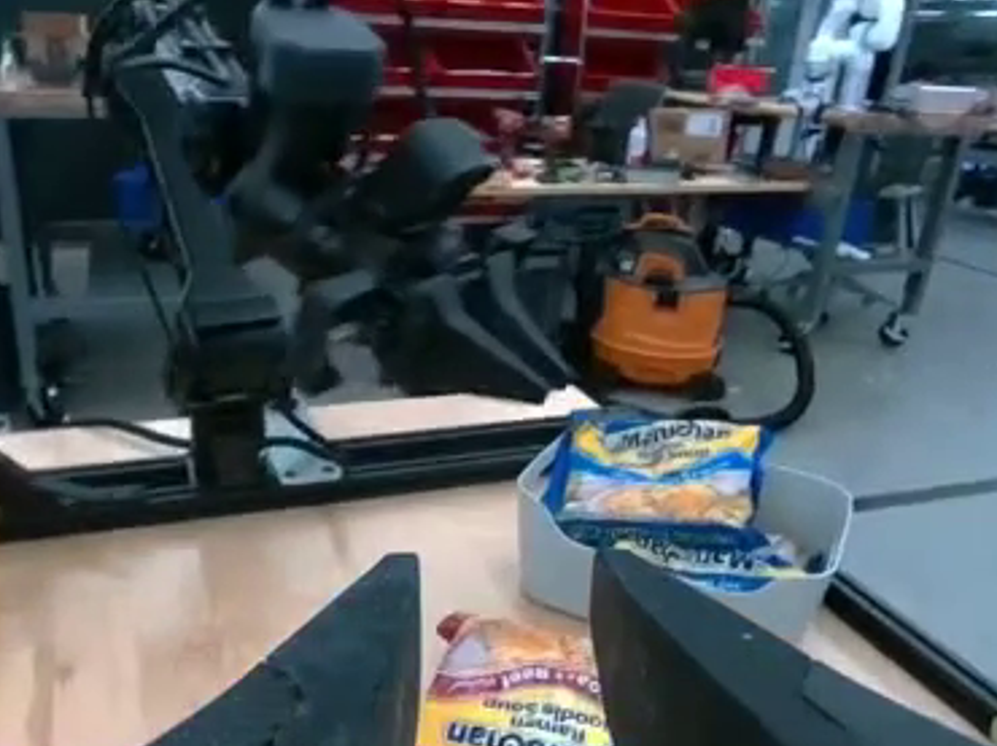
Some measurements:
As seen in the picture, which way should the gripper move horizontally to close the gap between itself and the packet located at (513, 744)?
right
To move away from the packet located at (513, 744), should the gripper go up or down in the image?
up
